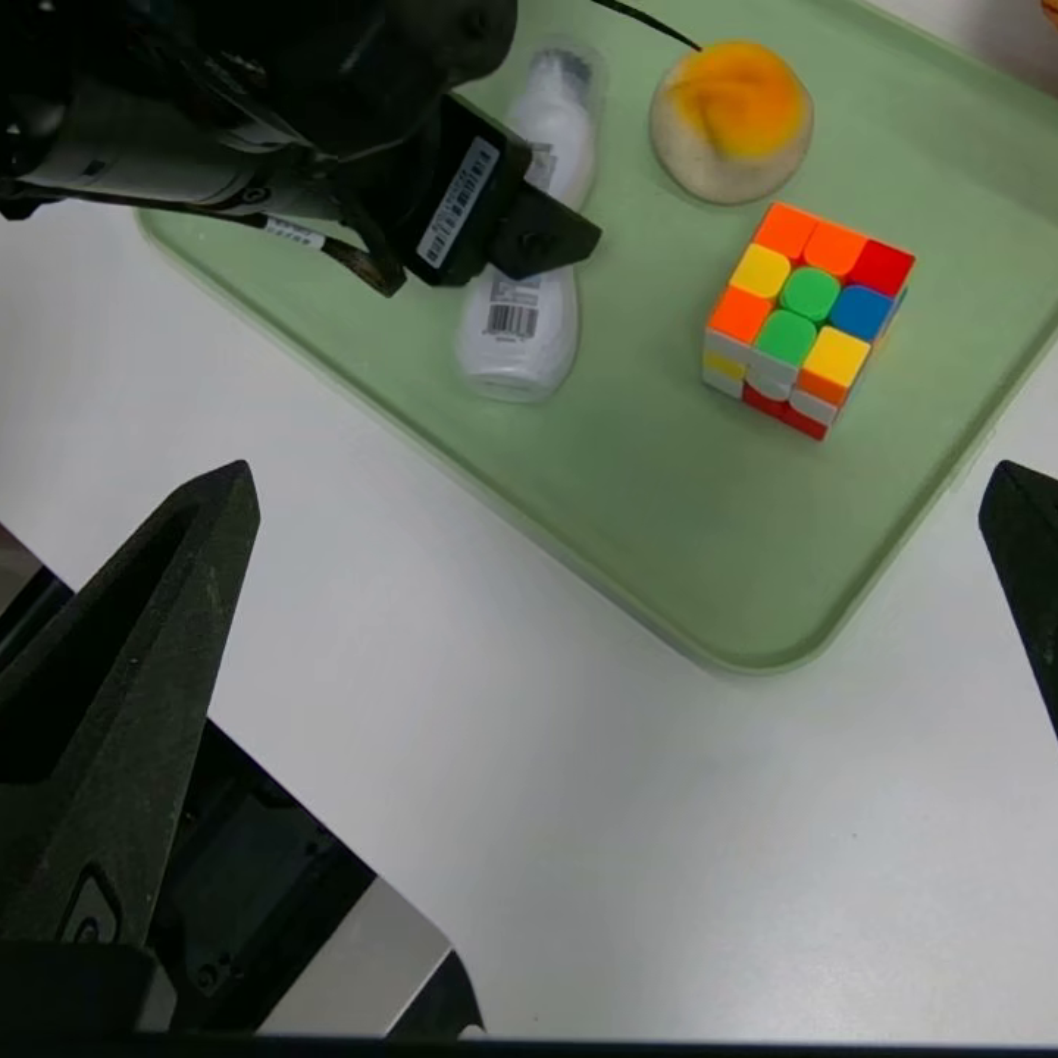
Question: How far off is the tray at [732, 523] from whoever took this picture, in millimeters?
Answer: Depth: 378 millimeters.

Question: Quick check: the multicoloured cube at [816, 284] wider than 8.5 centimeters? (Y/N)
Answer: N.

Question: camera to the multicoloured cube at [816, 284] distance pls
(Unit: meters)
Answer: About 0.335 meters from the camera.

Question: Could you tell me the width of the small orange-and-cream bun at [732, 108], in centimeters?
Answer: Around 6.5 centimeters, I'd say.

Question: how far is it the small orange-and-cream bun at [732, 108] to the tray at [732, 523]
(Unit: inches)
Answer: Close to 6.5 inches.

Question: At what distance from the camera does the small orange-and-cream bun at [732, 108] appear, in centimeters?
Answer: I'd say 37.4 centimeters.

